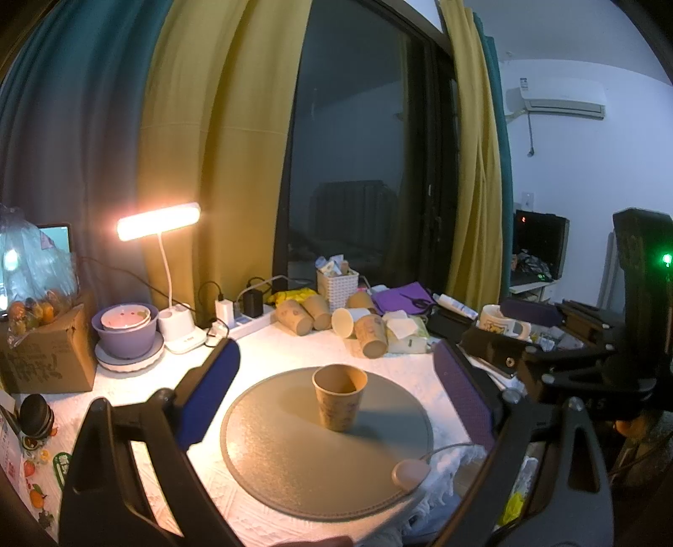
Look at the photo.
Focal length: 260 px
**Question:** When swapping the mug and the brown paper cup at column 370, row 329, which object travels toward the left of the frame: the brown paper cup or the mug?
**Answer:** the mug

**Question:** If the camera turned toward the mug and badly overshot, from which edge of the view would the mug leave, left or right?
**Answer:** left

